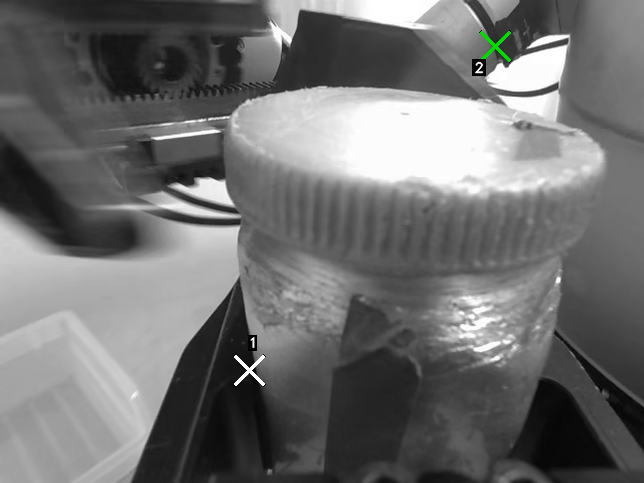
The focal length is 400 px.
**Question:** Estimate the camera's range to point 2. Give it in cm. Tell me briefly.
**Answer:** Point 2 lies at roughly 27.0 centimetres from the camera.

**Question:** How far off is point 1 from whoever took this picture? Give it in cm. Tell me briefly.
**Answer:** Point 1 is at a depth of 6.2 centimetres.

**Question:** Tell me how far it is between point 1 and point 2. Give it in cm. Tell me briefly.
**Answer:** The actual distance between point 1 and point 2 is close to 29.1 centimetres.

